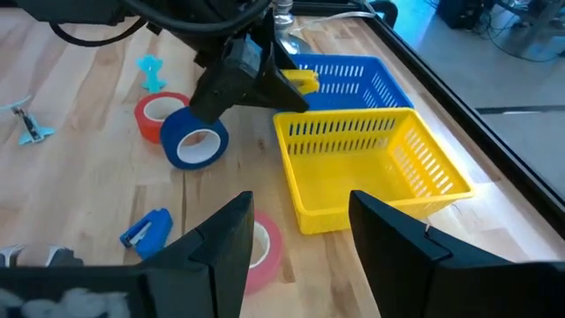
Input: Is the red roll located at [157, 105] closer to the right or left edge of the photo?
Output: Left
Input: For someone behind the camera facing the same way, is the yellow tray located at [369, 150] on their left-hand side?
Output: No
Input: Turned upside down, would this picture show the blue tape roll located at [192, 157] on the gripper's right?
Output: Yes
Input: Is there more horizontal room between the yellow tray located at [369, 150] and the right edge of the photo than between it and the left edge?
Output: No
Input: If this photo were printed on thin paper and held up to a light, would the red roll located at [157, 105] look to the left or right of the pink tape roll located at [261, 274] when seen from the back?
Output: Right
